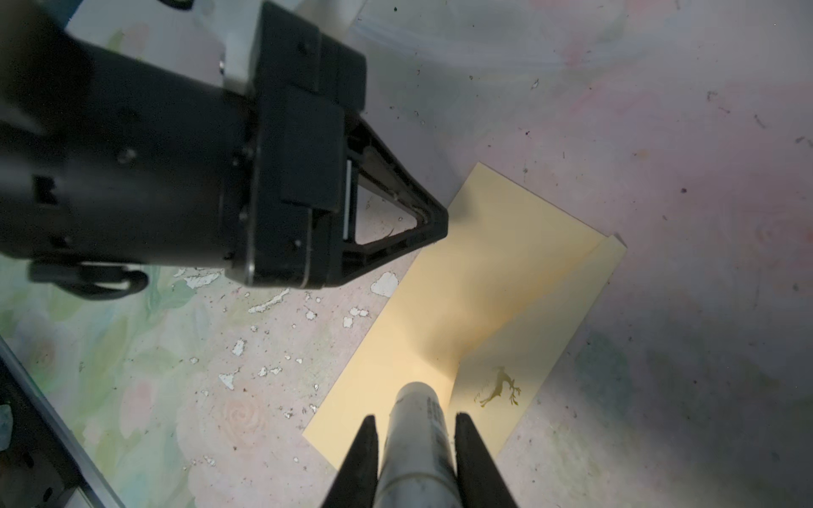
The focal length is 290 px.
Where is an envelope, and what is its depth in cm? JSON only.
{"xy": [462, 286], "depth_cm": 19.7}
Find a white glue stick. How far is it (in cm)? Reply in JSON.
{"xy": [418, 443], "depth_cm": 7.8}
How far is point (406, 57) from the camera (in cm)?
23.4
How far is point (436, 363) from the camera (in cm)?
19.3
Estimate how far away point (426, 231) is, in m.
0.148
